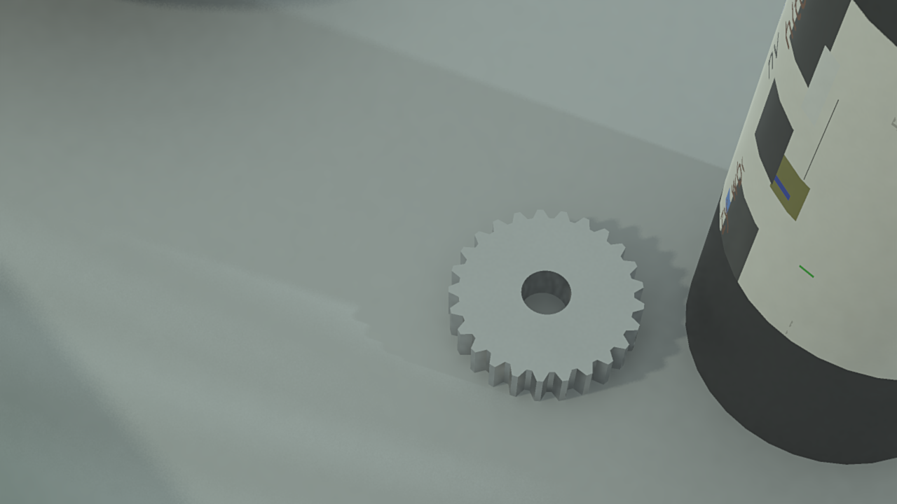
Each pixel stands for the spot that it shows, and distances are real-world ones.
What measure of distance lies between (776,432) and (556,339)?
4.6cm

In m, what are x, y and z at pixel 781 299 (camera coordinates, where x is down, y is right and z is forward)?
(0.008, 0.057, 0.217)

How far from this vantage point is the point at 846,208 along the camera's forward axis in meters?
0.188

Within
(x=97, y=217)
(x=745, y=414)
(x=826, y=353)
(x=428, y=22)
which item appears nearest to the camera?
(x=826, y=353)

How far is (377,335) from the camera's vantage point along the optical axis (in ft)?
0.879

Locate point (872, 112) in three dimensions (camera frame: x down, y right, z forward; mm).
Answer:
(-19, 57, 171)

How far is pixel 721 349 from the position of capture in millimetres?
247

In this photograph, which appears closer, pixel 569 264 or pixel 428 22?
pixel 569 264

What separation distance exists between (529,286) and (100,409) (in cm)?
9.2

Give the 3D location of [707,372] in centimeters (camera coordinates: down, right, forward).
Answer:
(2.5, 5.3, 25.9)

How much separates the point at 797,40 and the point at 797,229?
0.033m

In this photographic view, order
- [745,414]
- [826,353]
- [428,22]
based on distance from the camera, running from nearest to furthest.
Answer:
[826,353] < [745,414] < [428,22]

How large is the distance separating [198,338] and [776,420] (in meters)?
0.118

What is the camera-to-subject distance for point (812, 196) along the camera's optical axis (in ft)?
0.633

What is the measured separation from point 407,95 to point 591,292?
7.1 cm

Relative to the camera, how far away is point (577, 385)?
25.9 cm

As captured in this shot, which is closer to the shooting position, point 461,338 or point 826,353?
point 826,353

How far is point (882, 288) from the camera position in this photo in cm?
19.7

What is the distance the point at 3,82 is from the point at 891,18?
21.5 cm

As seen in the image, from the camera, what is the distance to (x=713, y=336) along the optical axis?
24.9 cm

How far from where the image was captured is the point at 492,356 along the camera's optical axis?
0.255m

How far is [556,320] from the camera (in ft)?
0.849
